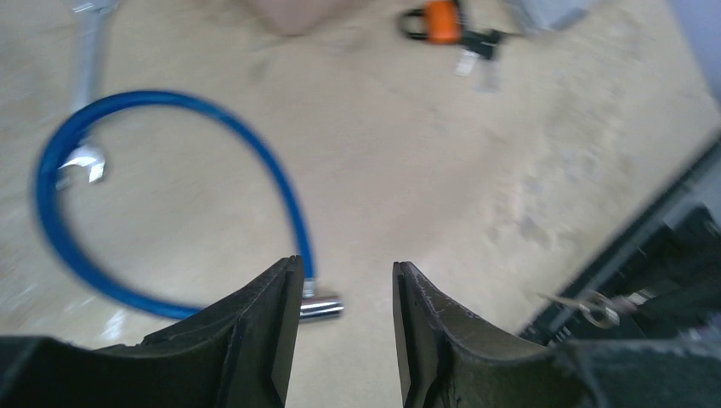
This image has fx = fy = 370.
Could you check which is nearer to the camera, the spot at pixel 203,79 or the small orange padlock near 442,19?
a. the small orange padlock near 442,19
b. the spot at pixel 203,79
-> b
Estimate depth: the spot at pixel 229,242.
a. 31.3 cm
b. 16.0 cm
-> a
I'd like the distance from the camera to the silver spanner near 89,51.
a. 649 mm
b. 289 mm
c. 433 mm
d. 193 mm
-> b
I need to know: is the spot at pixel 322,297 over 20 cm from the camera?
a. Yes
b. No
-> a
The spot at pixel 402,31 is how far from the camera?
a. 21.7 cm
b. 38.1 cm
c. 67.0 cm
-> b
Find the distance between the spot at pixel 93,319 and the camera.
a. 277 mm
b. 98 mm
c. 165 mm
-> a
